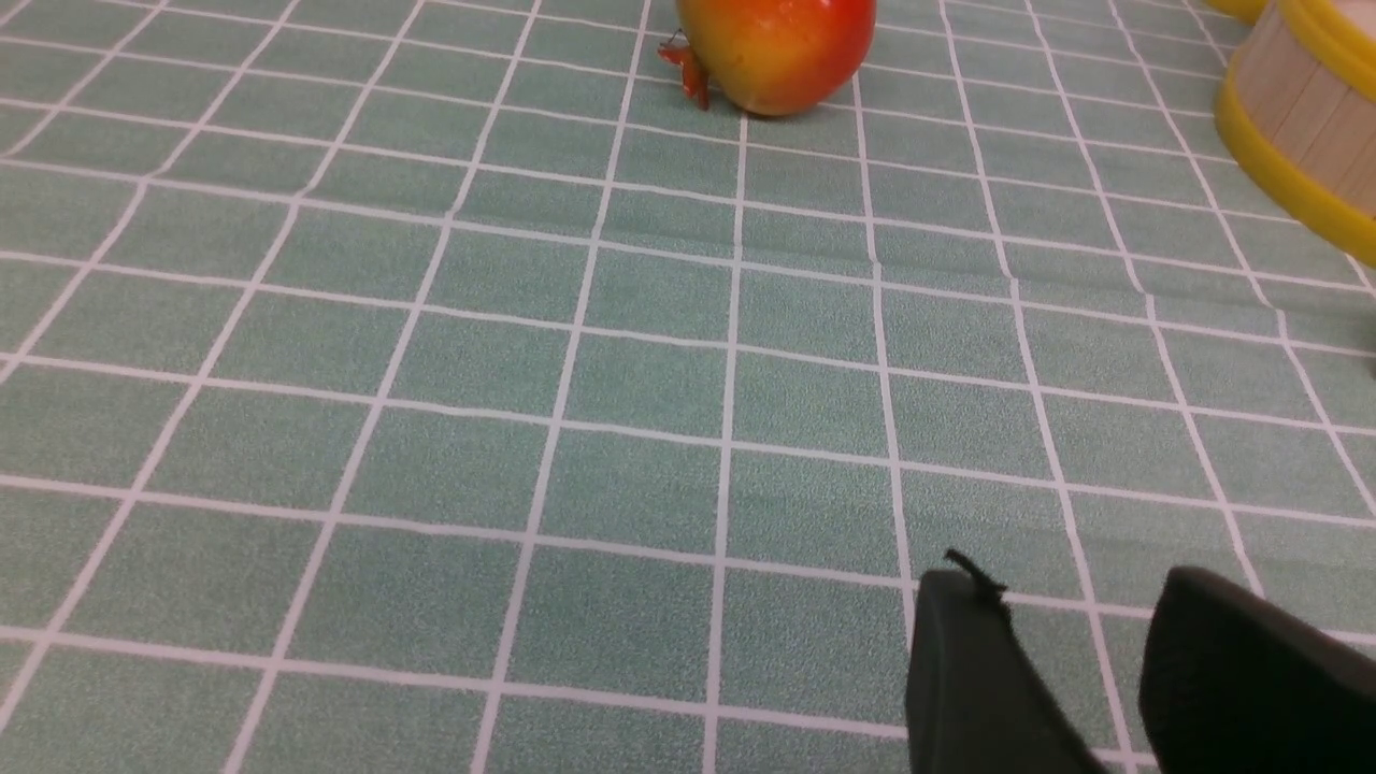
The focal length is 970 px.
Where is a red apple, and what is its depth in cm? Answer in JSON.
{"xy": [780, 49], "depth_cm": 36.2}
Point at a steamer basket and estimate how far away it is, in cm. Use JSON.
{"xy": [1296, 95], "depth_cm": 39.5}
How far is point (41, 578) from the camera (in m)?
0.22
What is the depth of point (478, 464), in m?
0.26
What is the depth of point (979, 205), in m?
0.38
